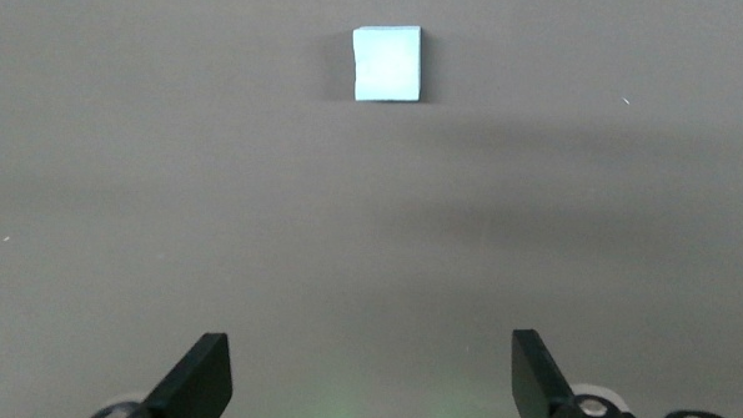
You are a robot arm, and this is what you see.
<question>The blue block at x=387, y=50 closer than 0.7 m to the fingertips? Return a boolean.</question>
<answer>true</answer>
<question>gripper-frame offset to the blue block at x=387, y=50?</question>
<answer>0.004 m to the left, 0.154 m up, 0.281 m forward</answer>
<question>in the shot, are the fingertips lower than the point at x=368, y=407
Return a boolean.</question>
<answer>false</answer>
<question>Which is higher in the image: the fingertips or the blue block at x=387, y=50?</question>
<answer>the blue block at x=387, y=50</answer>
